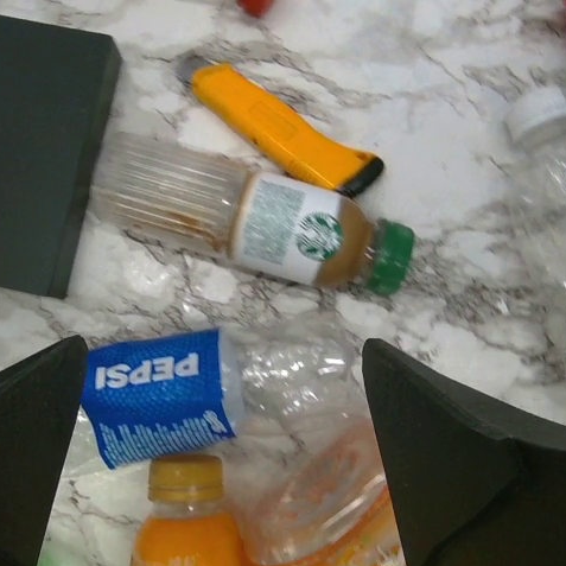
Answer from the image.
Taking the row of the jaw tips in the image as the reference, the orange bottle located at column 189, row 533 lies below it.
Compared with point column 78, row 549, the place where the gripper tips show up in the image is higher.
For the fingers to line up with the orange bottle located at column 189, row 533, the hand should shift 0.02 m left.
